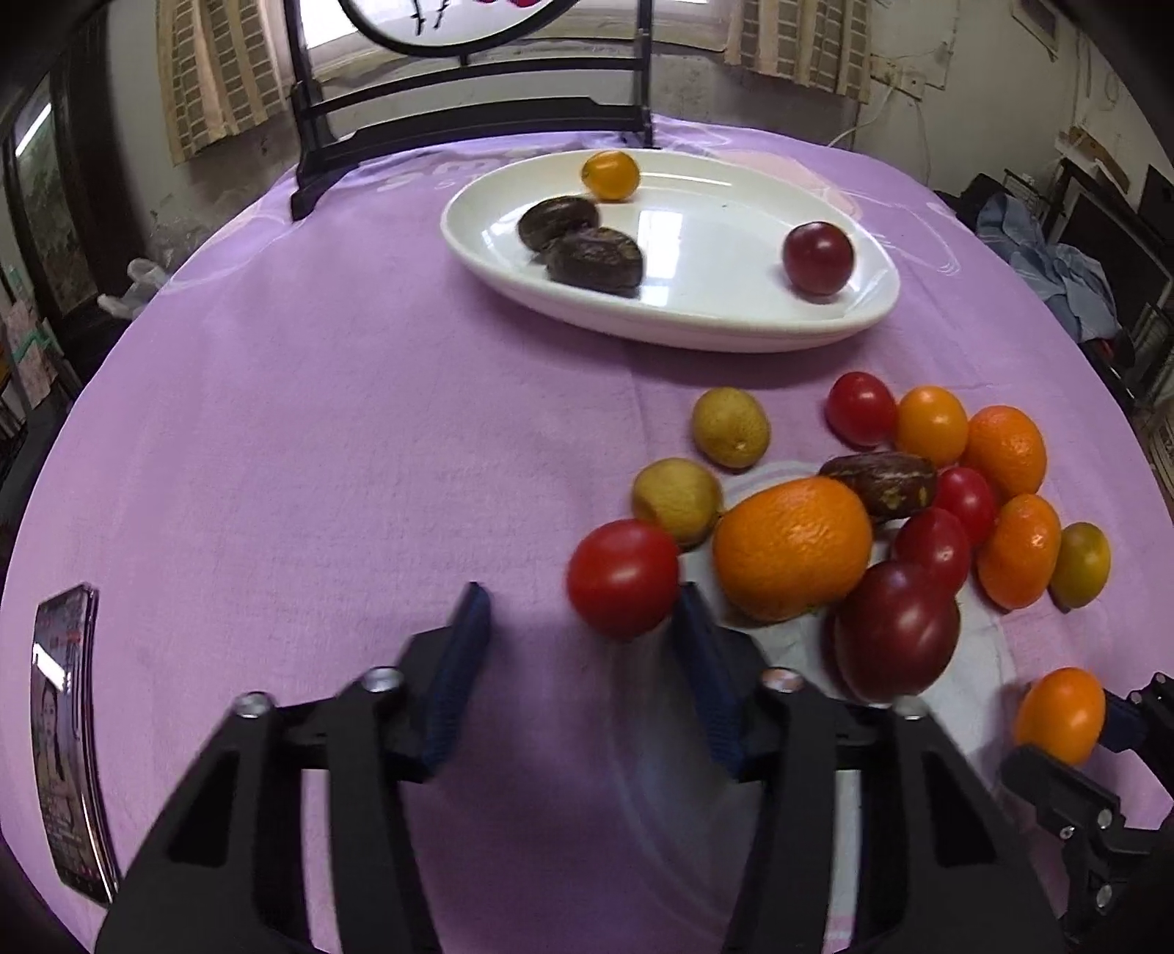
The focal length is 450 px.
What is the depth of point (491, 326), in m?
0.193
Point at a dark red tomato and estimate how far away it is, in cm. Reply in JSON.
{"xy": [621, 574], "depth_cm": 10.4}
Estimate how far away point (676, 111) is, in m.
0.765
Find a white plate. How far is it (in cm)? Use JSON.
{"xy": [711, 223], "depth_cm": 25.4}
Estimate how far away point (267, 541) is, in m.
0.132
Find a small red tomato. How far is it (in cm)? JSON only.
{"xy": [862, 409], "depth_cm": 14.4}
